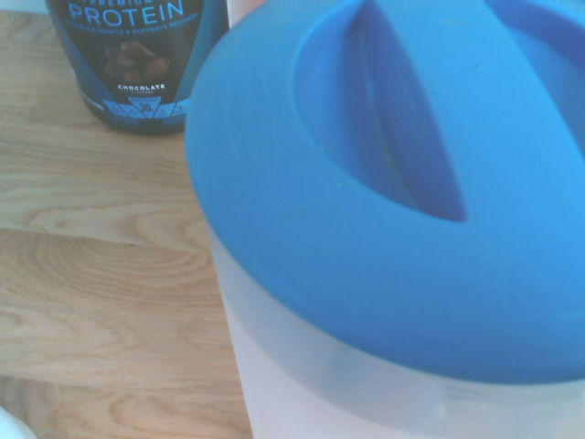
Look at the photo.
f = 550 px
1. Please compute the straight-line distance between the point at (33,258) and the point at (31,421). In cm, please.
11.2cm
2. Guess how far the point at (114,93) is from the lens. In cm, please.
41.7cm
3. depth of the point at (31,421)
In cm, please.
32.4cm
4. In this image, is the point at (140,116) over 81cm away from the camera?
No
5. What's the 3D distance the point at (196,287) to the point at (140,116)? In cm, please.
14.8cm
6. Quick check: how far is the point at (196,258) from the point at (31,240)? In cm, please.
11.6cm
